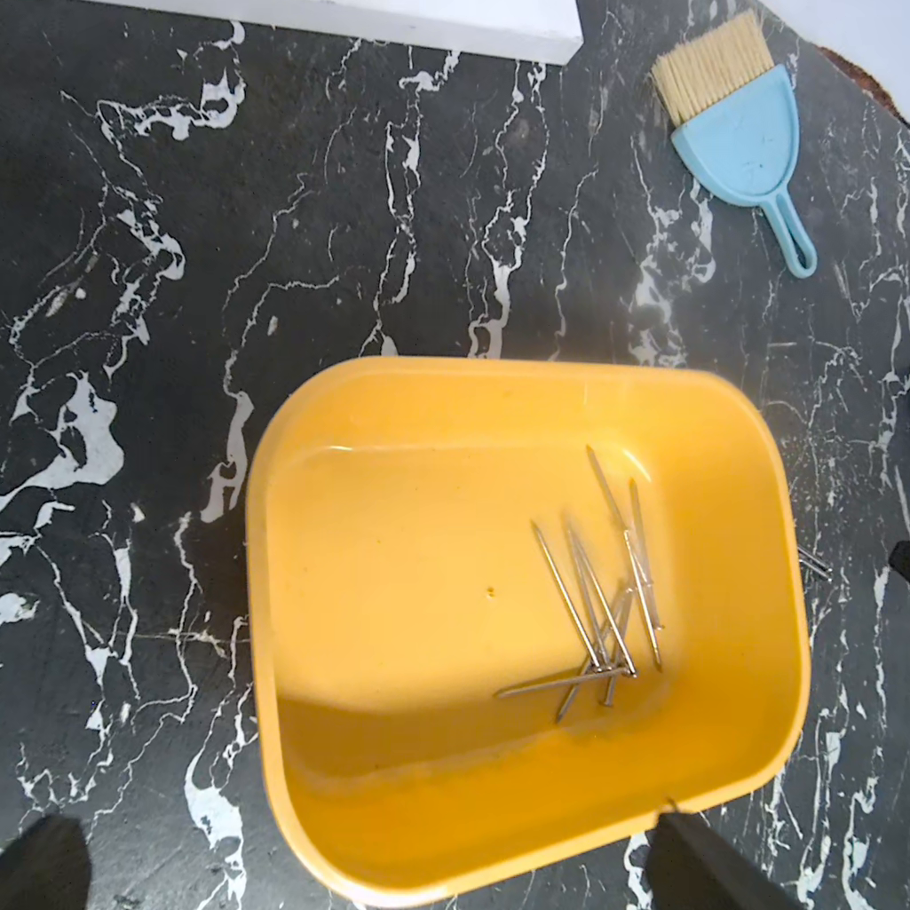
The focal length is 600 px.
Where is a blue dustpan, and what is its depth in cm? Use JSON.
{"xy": [737, 146], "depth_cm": 37.1}
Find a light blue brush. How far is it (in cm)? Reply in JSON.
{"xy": [724, 90], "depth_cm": 36.9}
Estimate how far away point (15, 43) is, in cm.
22.5
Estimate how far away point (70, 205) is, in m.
0.226
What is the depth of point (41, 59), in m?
0.228
